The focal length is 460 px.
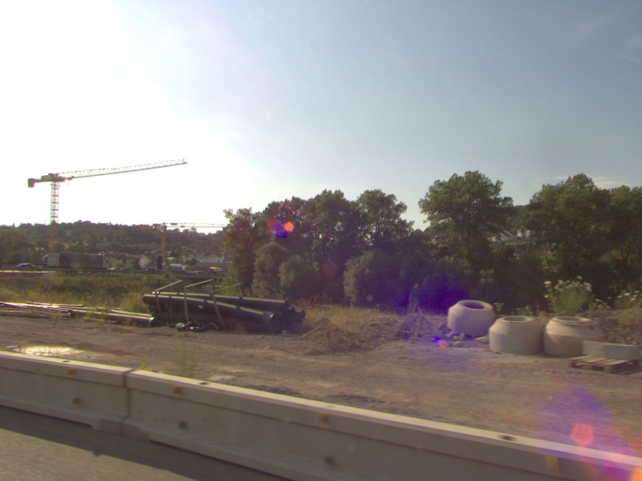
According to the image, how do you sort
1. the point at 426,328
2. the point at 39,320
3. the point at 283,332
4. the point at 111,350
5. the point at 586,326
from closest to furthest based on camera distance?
the point at 586,326 < the point at 111,350 < the point at 426,328 < the point at 283,332 < the point at 39,320

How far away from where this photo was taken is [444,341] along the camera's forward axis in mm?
11809

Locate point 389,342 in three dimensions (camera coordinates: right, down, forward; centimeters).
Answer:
(184, 261, 1212)

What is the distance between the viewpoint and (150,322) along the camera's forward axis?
16064 millimetres

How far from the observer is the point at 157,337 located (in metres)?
12.5

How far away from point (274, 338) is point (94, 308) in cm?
962

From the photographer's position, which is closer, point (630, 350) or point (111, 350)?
point (630, 350)

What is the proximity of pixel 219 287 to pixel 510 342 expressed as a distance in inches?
456

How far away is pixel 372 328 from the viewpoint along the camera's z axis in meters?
13.3

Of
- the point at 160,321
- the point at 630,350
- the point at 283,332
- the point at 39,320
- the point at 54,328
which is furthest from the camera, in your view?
the point at 39,320

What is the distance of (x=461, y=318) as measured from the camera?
39.5 ft

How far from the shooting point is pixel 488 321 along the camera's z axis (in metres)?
11.9

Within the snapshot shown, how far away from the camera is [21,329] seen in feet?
46.8

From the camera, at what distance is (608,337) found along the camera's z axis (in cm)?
1017

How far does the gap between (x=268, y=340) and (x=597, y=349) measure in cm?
773

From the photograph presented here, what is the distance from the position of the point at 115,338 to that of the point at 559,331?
11.2m

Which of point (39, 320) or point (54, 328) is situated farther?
point (39, 320)

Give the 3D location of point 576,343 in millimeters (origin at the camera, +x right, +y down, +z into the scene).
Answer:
(5410, 2098, 9333)

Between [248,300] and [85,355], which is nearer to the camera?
[85,355]

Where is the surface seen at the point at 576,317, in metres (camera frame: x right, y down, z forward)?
(6.43, 1.85, 11.10)

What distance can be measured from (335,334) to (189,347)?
353 cm

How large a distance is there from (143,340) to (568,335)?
408 inches

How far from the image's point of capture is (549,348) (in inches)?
388
